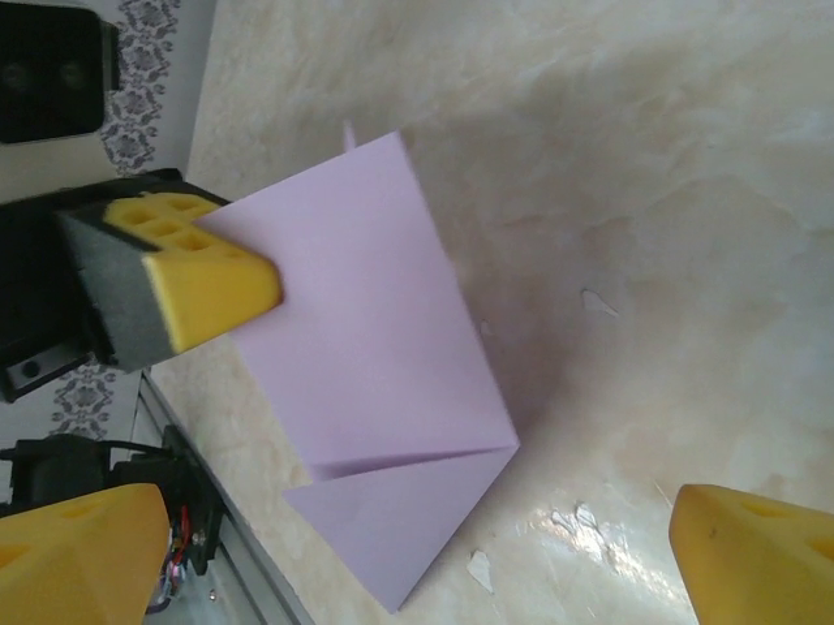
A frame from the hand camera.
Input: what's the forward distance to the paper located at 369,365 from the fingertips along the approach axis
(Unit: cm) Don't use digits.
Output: Seven centimetres
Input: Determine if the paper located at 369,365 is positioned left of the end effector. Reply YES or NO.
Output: YES
